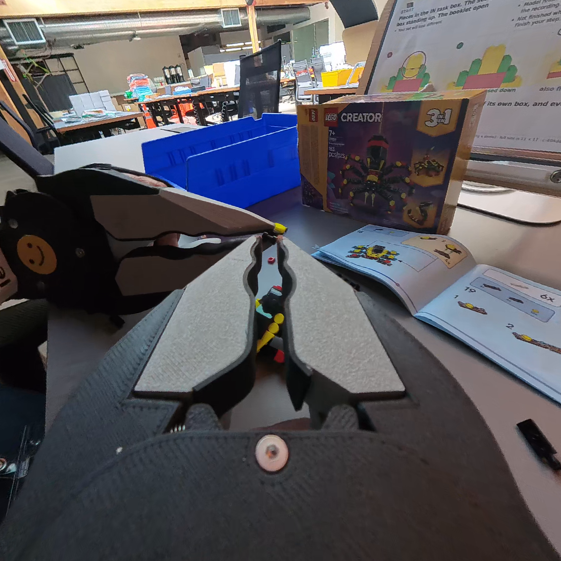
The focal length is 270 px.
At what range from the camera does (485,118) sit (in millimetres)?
294

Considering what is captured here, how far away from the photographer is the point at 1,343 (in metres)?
0.33

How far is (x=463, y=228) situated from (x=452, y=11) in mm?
250

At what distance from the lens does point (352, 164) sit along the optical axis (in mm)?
332

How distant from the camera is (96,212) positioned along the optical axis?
148 millimetres

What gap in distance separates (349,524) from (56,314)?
34.1 cm

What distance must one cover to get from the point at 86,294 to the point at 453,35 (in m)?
0.46

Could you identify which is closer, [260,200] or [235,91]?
[260,200]

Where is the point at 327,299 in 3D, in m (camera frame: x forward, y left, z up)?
(0.093, -0.015, -0.006)

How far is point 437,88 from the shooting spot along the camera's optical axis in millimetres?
324

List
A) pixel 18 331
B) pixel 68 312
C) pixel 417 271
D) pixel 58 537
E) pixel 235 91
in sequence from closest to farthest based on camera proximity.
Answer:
pixel 58 537
pixel 417 271
pixel 68 312
pixel 18 331
pixel 235 91

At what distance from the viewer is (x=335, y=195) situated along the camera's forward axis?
37.4cm

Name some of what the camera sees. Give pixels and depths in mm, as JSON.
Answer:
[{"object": "open booklet", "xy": [457, 291], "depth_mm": 243}, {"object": "stand", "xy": [496, 26], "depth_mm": 281}]

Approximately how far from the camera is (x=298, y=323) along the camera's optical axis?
8.4 centimetres

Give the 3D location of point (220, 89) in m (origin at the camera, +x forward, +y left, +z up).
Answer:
(3.244, 0.757, 2.386)

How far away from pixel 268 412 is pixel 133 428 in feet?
0.46

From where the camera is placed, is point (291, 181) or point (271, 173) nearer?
point (271, 173)

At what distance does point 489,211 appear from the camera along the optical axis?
0.35 meters
